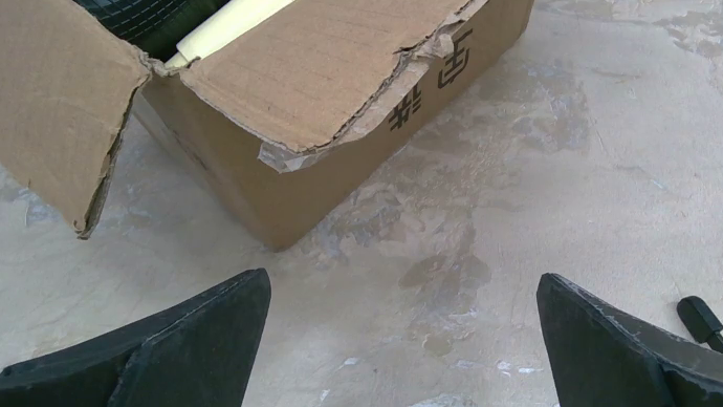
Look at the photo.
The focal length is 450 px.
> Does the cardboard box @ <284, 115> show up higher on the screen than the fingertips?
Yes.
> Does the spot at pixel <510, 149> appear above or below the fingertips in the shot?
In the shot, the spot at pixel <510, 149> is above the fingertips.
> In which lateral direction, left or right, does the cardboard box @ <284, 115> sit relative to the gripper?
My answer: left.
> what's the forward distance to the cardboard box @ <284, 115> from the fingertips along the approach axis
Still 1.0 cm.
